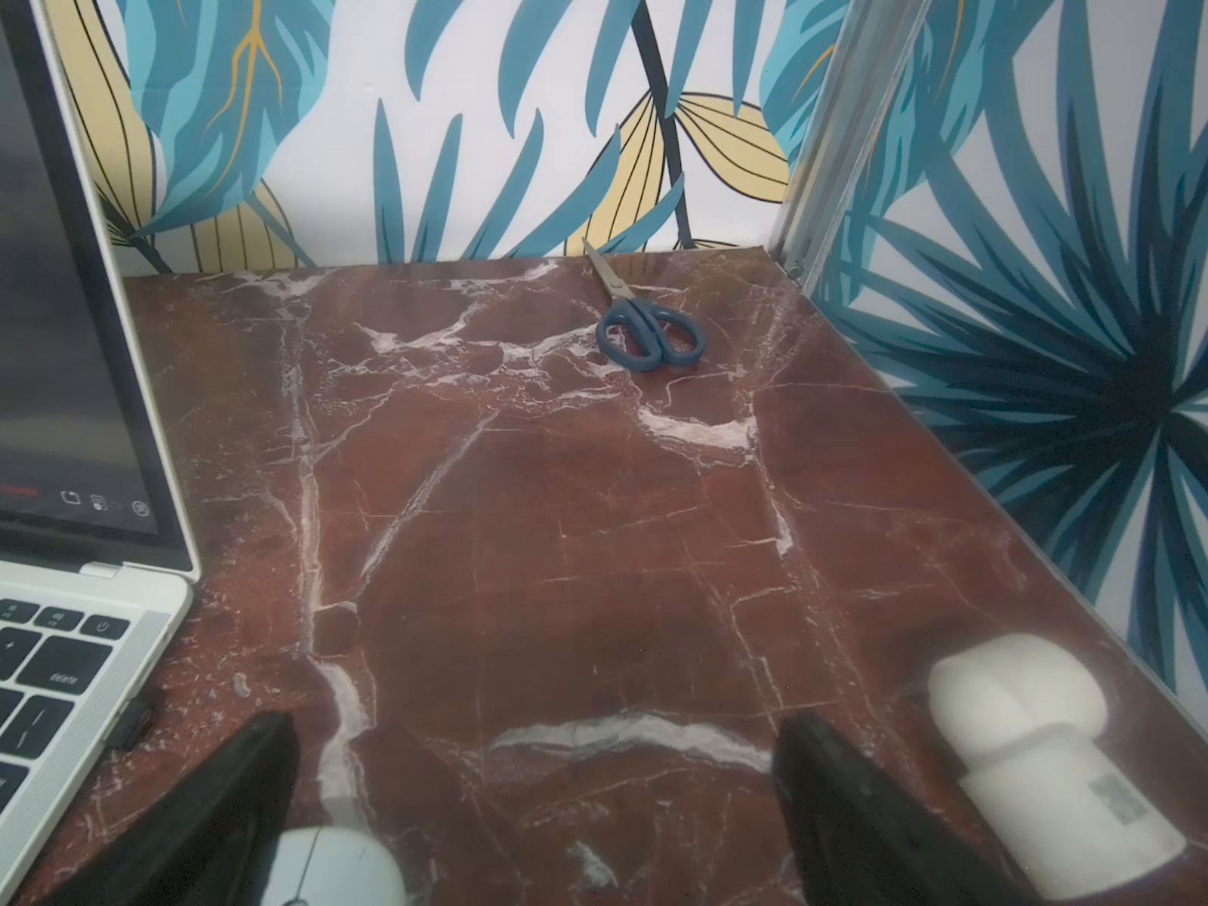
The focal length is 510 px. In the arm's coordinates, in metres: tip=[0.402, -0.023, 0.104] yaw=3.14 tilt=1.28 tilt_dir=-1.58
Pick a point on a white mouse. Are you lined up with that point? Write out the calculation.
White mouse: pixel (335, 866)
Spot straight below the gripper: (527, 853)
Gap right in the picture ≈ -0.054 m
Gap up in the picture ≈ -0.006 m
Picture right, in the arm's axes = (cos(yaw), sin(yaw)) = (cos(3.14), sin(3.14)) = (-1.000, 0.002)
Picture up, in the arm's axes = (-sin(yaw), cos(yaw)) = (-0.002, -1.000)
Move = gap right × picture right + gap up × picture up = -0.054 × (-1.000, 0.002) + (-0.006) × (-0.002, -1.000) = (0.054, 0.006) m
Target = tip + move = (0.402, -0.023) + (0.054, 0.006) = (0.456, -0.017) m
Length of the move = √(0.054² + 0.006²) = 0.054 m
Lined up (within 0.02 m)? 0.054 ≥ 0.02, so no
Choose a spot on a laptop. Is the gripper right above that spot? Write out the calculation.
Laptop: pixel (8, 552)
Spot straight below the gripper: (527, 853)
Gap right in the picture ≈ -0.218 m
Gap up in the picture ≈ 0.090 m
Picture right, in the arm's axes = (cos(yaw), sin(yaw)) = (cos(3.14), sin(3.14)) = (-1.000, 0.002)
Picture up, in the arm's axes = (-sin(yaw), cos(yaw)) = (-0.002, -1.000)
Move = gap right × picture right + gap up × picture up = -0.218 × (-1.000, 0.002) + 0.090 × (-0.002, -1.000) = (0.218, -0.090) m
Target = tip + move = (0.402, -0.023) + (0.218, -0.090) = (0.620, -0.113) m
Length of the move = √(0.218² + (-0.090)²) = 0.236 m
Lined up (within 0.02 m)? 0.236 ≥ 0.02, so no
